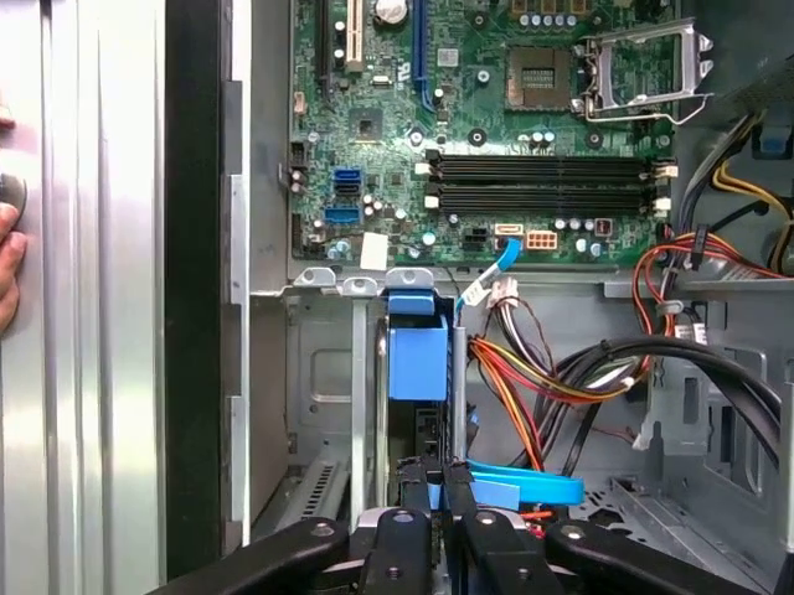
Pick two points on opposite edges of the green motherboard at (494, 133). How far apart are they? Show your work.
Physical size: about 24.2 cm
Endpoints: (292, 133), (673, 133)
Size in pixels = 673 - 292 = 381 px
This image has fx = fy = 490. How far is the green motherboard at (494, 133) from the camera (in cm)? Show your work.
Distance from the camera = focal length * physical size / size in pixels = 490 * 24.2 / 381 = 31.1 cm
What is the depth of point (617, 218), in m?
0.31
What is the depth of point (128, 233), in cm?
33.6
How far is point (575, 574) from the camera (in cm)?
10.4
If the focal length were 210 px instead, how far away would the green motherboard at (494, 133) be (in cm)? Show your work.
Distance from the camera = focal length * physical size / size in pixels = 210 * 24.2 / 381 = 13.3 cm
